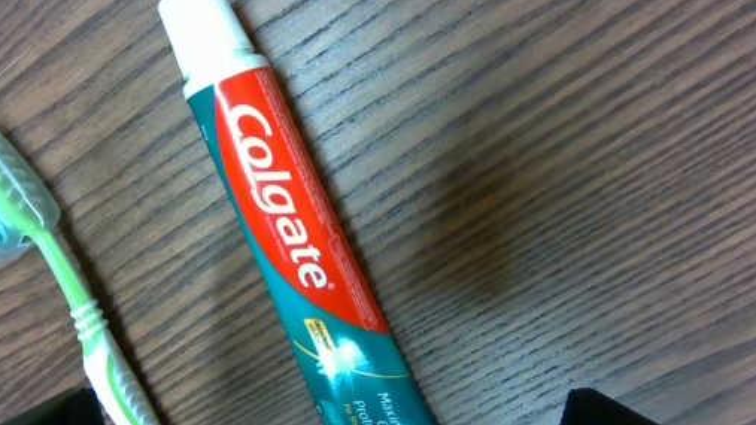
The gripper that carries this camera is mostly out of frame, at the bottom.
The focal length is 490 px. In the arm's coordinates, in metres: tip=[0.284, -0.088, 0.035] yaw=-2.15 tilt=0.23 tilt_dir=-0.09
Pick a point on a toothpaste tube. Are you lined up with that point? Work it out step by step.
Toothpaste tube: pixel (306, 257)
Going straight down, the gripper lands at: (336, 350)
Offset right in the image ≈ -0.008 m
Offset up in the image ≈ 0.025 m
Image right, in the arm's axes = (cos(yaw), sin(yaw)) = (cos(-2.15), sin(-2.15)) = (-0.547, -0.837)
Image up, in the arm's axes = (-sin(yaw), cos(yaw)) = (0.837, -0.547)
Move = offset right × image right + offset up × image up = -0.008 × (-0.547, -0.837) + 0.025 × (0.837, -0.547) = (0.025, -0.007) m
New position = tip + move = (0.284, -0.088) + (0.025, -0.007) = (0.309, -0.095) m
Distance to move = √(0.025² + (-0.007)²) = 0.026 m
Lined up (within 0.02 m)? 0.026 ≥ 0.02, so no
